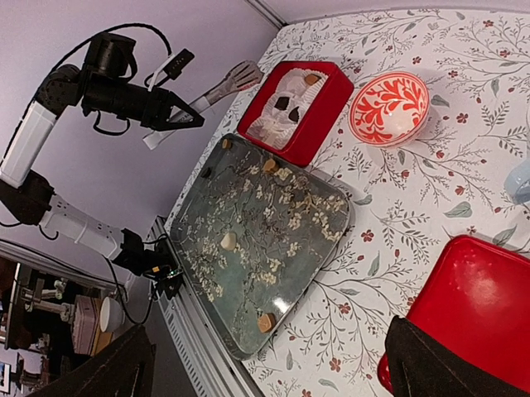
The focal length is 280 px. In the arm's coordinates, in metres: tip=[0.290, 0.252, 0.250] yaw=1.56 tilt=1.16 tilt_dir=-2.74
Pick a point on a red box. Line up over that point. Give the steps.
Red box: at (302, 146)
Spot straight below the gripper: (425, 333)
Error right in the image: about -0.110 m
Error up in the image: about 0.298 m
Image right, in the arm's axes = (cos(yaw), sin(yaw)) = (cos(1.56), sin(1.56)) = (0.011, 1.000)
Image up, in the arm's axes = (-sin(yaw), cos(yaw)) = (-1.000, 0.011)
Move = error right * image right + error up * image up = -0.110 * (0.011, 1.000) + 0.298 * (-1.000, 0.011) = (-0.299, -0.107) m
New position = tip + move = (0.290, 0.252) + (-0.299, -0.107) = (-0.009, 0.145) m
Length of the move = sqrt((-0.299)^2 + (-0.107)^2) = 0.318 m
Lined up already (within 0.02 m)? 0.318 >= 0.02, so no
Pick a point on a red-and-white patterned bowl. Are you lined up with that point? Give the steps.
Red-and-white patterned bowl: at (389, 111)
Spot straight below the gripper: (425, 333)
Error right in the image: about 0.036 m (measured in the arm's xy plane; from this camera angle, the point appears left of the landing spot)
Error up in the image: about 0.287 m
Image right, in the arm's axes = (cos(yaw), sin(yaw)) = (cos(1.56), sin(1.56)) = (0.011, 1.000)
Image up, in the arm's axes = (-sin(yaw), cos(yaw)) = (-1.000, 0.011)
Move = error right * image right + error up * image up = 0.036 * (0.011, 1.000) + 0.287 * (-1.000, 0.011) = (-0.287, 0.039) m
New position = tip + move = (0.290, 0.252) + (-0.287, 0.039) = (0.003, 0.291) m
Length of the move = sqrt((-0.287)^2 + 0.039^2) = 0.290 m
Lined up (within 0.02 m)? 0.290 >= 0.02, so no
